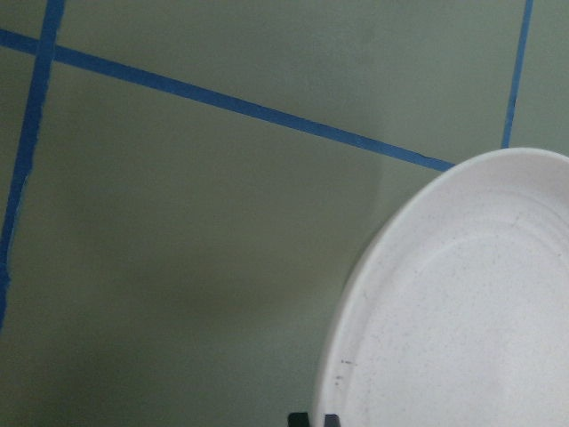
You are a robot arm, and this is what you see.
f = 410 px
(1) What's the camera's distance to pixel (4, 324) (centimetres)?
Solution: Looks like 26.0 centimetres.
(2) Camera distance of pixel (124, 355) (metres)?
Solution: About 0.289 metres from the camera.
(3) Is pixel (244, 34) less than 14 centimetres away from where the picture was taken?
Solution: no
